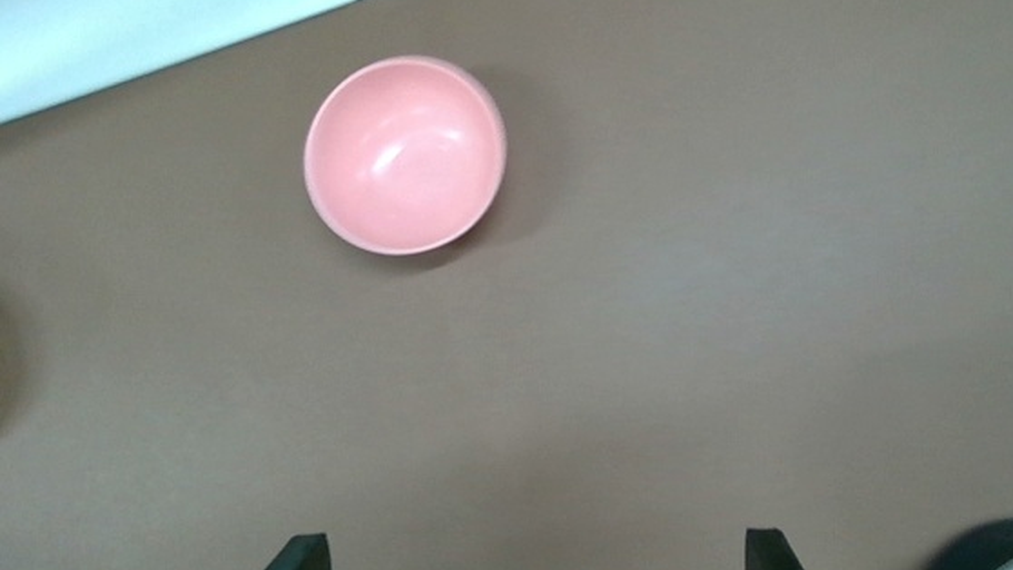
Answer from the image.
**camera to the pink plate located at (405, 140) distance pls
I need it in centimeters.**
About 51.1 centimeters from the camera.

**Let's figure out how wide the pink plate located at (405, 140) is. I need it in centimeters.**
Maybe 13.9 centimeters.

